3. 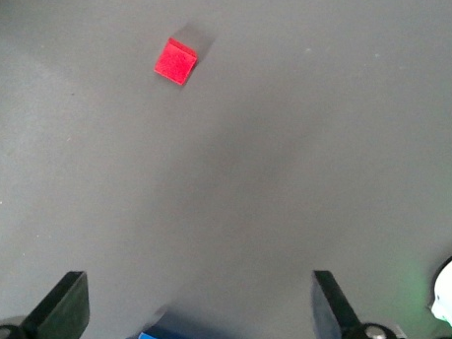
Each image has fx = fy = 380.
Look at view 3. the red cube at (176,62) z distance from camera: 16.2 inches.
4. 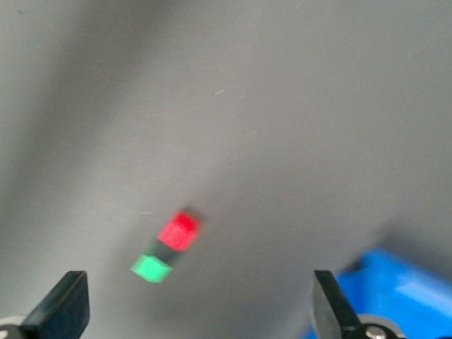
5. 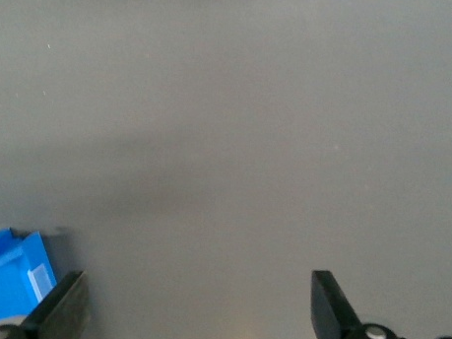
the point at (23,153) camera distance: 23.5 inches.
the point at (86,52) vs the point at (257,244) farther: The point at (257,244).
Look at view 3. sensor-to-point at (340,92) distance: 18.9 inches.
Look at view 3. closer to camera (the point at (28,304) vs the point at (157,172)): The point at (157,172).
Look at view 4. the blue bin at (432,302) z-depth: 19.6 inches.
